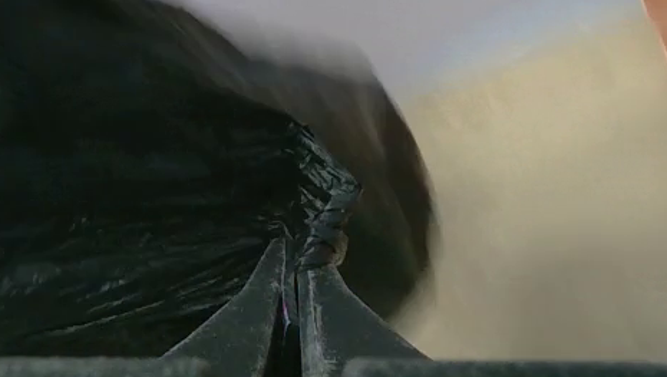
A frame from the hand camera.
For this image, is the point at (552, 12) less than 100 centimetres away from the camera? Reply YES or NO.
Answer: YES
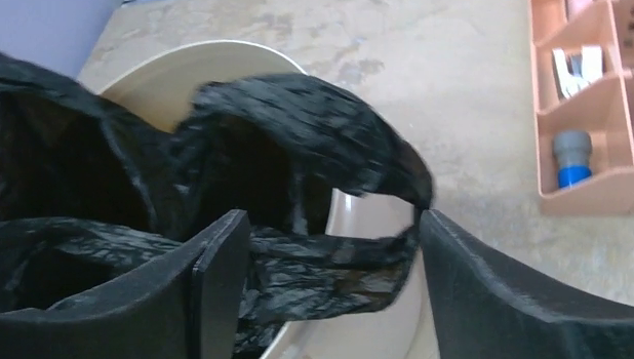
For this image, is the point at (28, 276) less than 10 centimetres away from the camera? Reply YES or NO.
Answer: NO
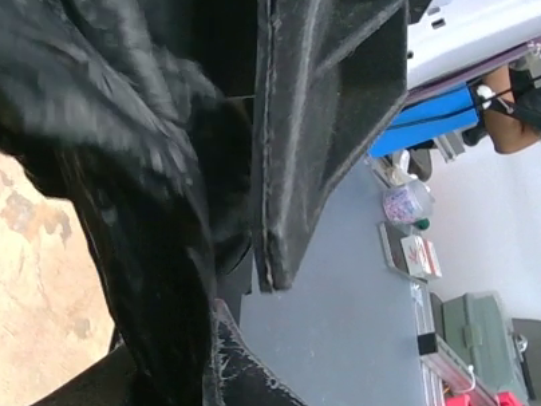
For this image, is the point at (500, 177) less than 100 centimetres away from the camera? Reply YES or NO.
Answer: NO
